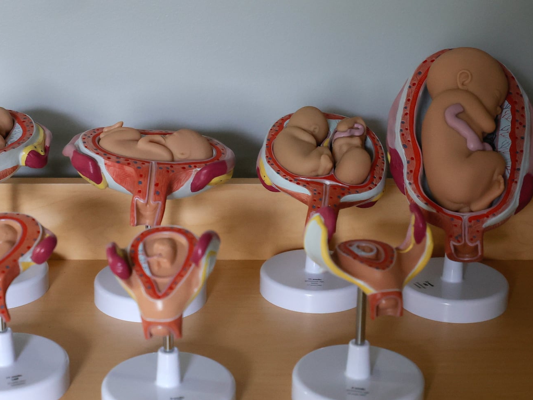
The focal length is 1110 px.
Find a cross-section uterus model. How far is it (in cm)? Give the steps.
Location: (462, 173)
Edges: (460, 322), (464, 47)
Apparent size = √((464 − 460)² + (322 − 47)²) = 275 px
Physical size ≈ 32.2 cm
Depth = focal length × physical size ÷ apparent size = 1110 × 32.2 ÷ 275 = 130.0 cm
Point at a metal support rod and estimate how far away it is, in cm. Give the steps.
Location: (360, 317)
Edges: (360, 345), (361, 290)
Apparent size = √((361 − 360)² + (345 − 290)²) = 55 px
Physical size ≈ 5.5 cm
Depth = focal length × physical size ÷ apparent size = 1110 × 5.5 ÷ 55 = 111.0 cm
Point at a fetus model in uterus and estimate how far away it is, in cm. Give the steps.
Location: (149, 165)
Edges: (63, 153), (232, 171)
Apparent size = √((232 − 63)² + (171 − 153)²) = 170 px
Physical size ≈ 19.4 cm
Depth = focal length × physical size ÷ apparent size = 1110 × 19.4 ÷ 170 = 126.7 cm
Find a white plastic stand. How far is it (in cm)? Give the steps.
Location: (357, 386)
Edges: (293, 380), (423, 391)
Apparent size = √((423 − 293)² + (391 − 380)²) = 130 px
Physical size ≈ 13.1 cm
Depth = focal length × physical size ÷ apparent size = 1110 × 13.1 ÷ 130 = 111.9 cm
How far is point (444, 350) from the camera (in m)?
1.241
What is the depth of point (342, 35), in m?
1.476
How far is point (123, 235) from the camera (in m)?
1.440
